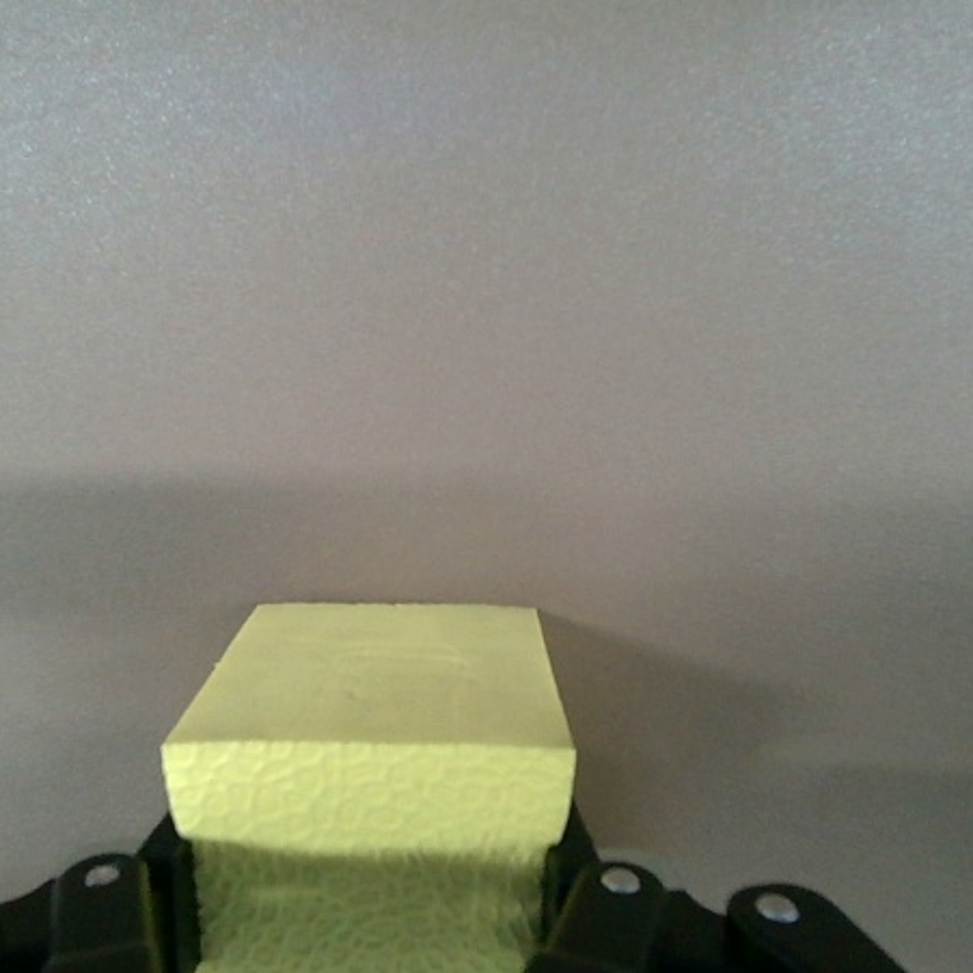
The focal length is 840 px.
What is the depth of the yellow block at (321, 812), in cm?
12.0
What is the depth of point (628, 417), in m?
0.16
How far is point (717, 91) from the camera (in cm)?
14.8
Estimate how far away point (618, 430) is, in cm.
16.4
